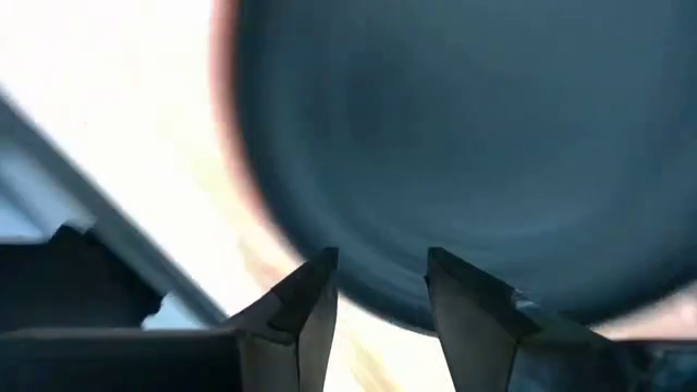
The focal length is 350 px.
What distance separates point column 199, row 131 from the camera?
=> 15.2 cm
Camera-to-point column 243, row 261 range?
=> 18.2 cm
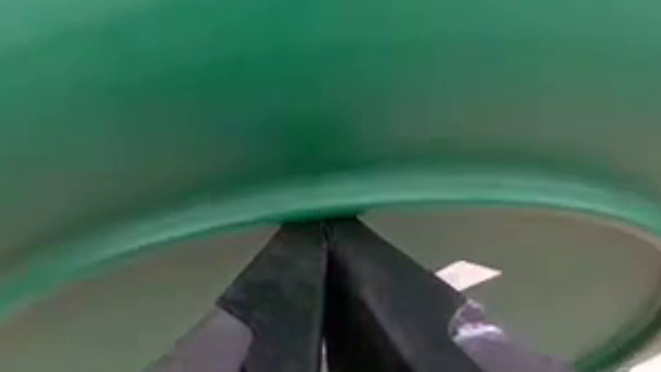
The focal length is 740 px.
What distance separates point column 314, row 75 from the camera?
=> 9.1 cm
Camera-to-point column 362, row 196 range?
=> 10.0 cm
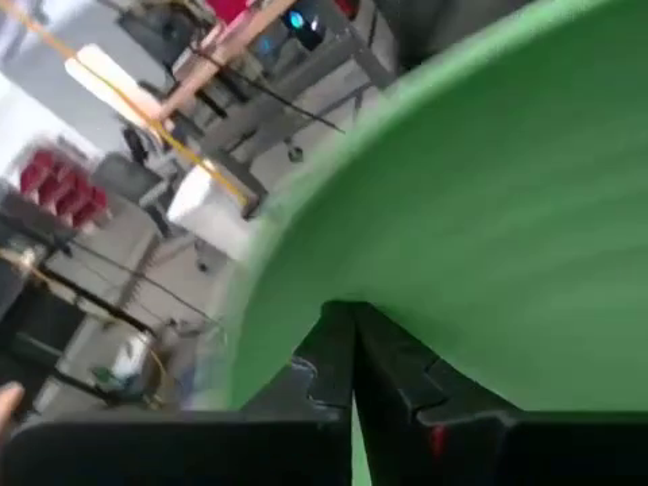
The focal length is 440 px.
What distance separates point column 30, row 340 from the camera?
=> 253.5 cm
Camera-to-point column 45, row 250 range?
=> 238.8 cm
